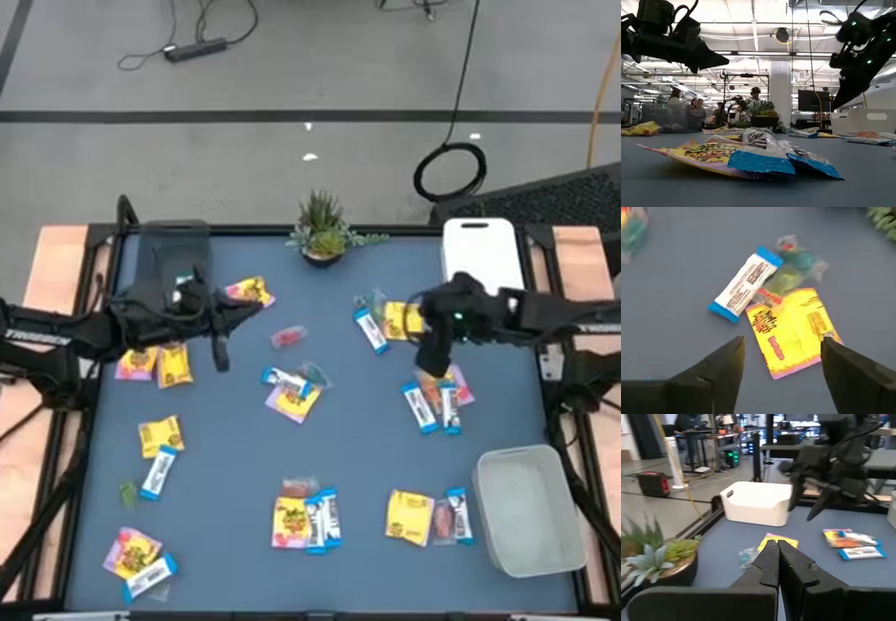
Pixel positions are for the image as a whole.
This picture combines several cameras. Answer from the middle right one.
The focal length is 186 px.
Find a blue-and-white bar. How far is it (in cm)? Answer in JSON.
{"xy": [746, 282], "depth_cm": 19.4}
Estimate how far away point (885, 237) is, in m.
0.251
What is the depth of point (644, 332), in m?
0.177
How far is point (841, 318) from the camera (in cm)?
20.2
